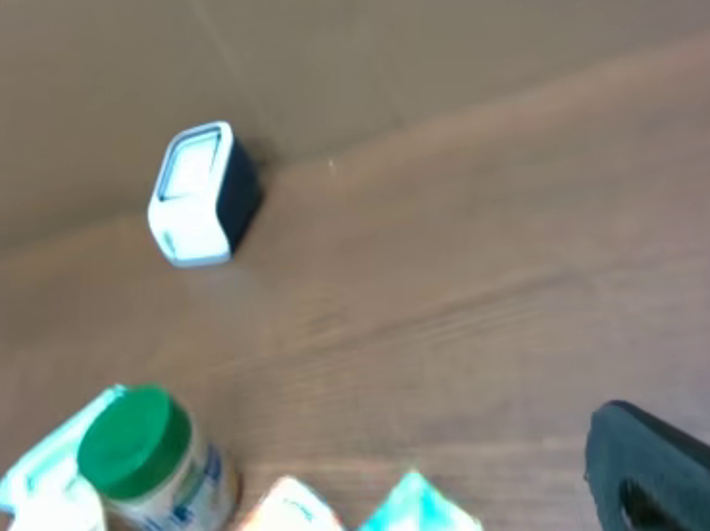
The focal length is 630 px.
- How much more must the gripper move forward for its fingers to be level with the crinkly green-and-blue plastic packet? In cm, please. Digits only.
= 13.5
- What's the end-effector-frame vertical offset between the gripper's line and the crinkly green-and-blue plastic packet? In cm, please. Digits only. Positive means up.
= -19.2
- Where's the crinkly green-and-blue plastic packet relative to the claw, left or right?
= right
